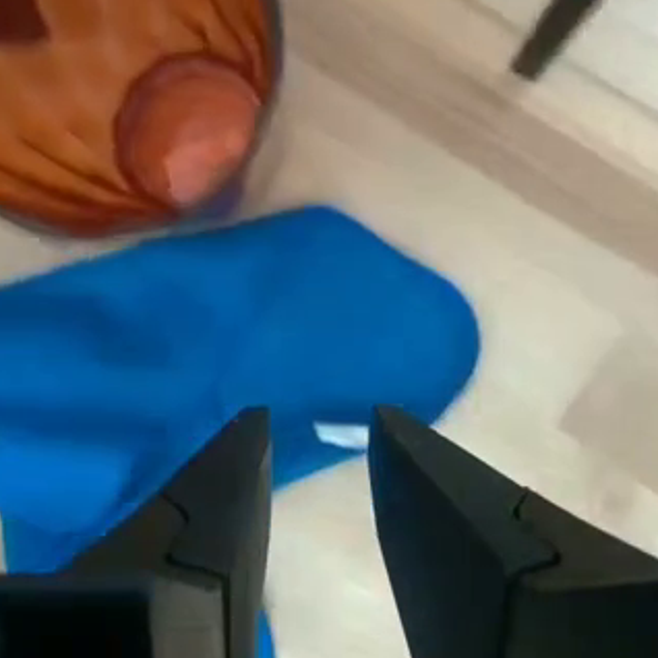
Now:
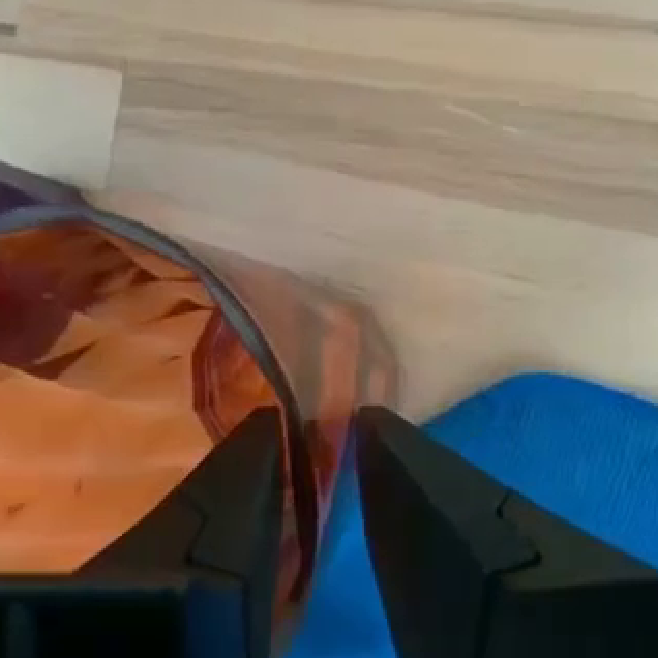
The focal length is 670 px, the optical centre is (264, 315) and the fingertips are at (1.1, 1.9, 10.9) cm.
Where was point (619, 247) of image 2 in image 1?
[418, 147]
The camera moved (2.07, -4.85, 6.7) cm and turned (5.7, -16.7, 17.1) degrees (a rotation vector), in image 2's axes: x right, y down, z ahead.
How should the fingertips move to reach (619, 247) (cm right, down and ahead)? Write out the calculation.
In image 1: (418, 147)
Lens distortion: small
Corrected for the turn = (418, 147) rotated by (-5.7, 16.7, -17.1) degrees = (581, 131)
Disparity in y = 131 - 247 = -116 px
Pixels from centre = 131 - 315 = -184 px
Depth = (focal length × move down - pixels from centre × move ahead) / disparity = (670 × (-4.85) - (-184) × 6.7) / (-116) = (-3249.5 - (-1232.8)) / (-116) = -2016.7 / (-116) = 17.4 cm
Right of the camera = (x - centre x) × depth / focal length = (619 - 264) × 17.4 / 670 = 9.2 cm
Down from the camera = (y - centre y) × depth / focal length = (247 - 315) × 17.4 / 670 = -1.8 cm
From the fingertips = (right, down, depth) - fingertips = (9.2, -1.8, 17.4) - (1.1, 1.9, 10.9) = (8.1, -3.7, 6.5) cm
Would the fingertips close on that exact spot? no
